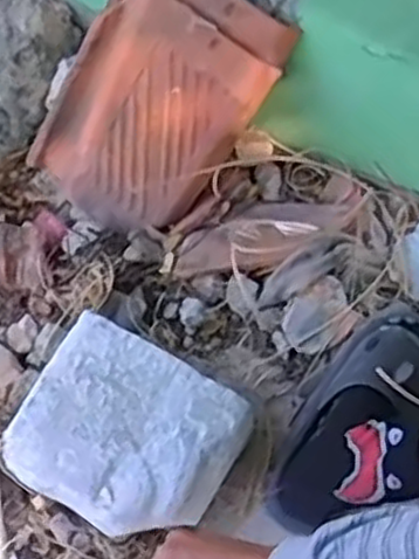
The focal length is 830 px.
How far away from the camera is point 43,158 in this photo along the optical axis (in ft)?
3.63

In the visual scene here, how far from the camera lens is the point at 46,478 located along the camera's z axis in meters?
0.87

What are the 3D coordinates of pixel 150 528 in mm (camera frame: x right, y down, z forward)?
(-63, 266, 869)

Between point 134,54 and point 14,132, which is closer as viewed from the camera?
point 134,54

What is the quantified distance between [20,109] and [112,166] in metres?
0.17

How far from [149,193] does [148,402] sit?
295 millimetres

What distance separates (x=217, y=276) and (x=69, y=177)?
9.35 inches

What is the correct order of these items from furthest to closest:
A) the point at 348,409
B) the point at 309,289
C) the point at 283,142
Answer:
1. the point at 283,142
2. the point at 309,289
3. the point at 348,409

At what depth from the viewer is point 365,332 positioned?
98.3 centimetres

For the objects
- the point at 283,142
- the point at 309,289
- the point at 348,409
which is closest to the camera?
the point at 348,409

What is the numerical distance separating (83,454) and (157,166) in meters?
0.38

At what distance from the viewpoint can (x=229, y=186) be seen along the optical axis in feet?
3.61

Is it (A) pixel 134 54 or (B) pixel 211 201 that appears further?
(B) pixel 211 201

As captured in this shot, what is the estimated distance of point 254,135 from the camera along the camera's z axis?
3.711 feet

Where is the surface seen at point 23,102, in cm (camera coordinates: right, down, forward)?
(-24.7, -23.4, 113.5)

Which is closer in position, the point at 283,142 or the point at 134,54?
the point at 134,54

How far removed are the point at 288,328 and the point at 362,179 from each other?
0.714 feet

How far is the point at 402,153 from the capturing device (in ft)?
3.40

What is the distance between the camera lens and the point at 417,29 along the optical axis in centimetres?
88.7

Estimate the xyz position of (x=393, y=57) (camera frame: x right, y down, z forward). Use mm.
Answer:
(199, -237, 932)

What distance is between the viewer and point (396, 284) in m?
1.04

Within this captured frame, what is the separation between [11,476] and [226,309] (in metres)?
0.33

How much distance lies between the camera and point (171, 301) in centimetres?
104.5
